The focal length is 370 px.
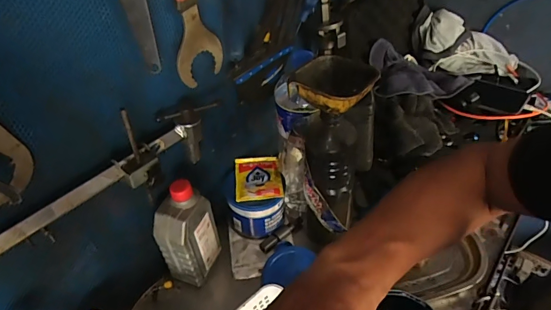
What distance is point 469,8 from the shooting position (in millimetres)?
929

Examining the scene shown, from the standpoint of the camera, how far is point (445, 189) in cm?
35.2

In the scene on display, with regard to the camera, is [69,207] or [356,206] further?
[356,206]

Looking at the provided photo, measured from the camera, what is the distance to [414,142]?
2.306ft

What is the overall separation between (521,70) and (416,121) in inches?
13.02

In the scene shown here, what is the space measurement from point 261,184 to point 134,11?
0.335m

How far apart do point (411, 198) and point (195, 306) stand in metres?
0.418

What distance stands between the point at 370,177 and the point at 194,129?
38.6 cm

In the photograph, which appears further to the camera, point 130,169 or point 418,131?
point 418,131

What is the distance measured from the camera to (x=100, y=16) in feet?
1.317

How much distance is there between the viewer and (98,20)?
403 millimetres

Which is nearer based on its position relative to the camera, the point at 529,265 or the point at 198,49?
the point at 198,49

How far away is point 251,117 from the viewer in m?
0.680

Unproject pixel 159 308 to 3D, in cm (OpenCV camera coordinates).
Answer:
(-18.2, 24.2, 58.8)

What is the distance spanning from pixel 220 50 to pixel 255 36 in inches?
2.41

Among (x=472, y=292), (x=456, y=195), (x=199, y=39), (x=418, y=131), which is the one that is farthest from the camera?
(x=418, y=131)

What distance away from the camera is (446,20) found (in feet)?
2.856

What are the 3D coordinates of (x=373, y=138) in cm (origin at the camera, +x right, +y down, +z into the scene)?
(18.9, -3.2, 72.4)

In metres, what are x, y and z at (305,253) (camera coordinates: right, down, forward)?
(0.050, 0.166, 0.632)

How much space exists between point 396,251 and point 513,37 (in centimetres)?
77.9

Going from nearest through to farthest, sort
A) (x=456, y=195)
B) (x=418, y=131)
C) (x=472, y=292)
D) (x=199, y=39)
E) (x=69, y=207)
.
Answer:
(x=456, y=195) → (x=69, y=207) → (x=199, y=39) → (x=472, y=292) → (x=418, y=131)

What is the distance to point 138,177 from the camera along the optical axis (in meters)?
0.456

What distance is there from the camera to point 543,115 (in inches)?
29.17
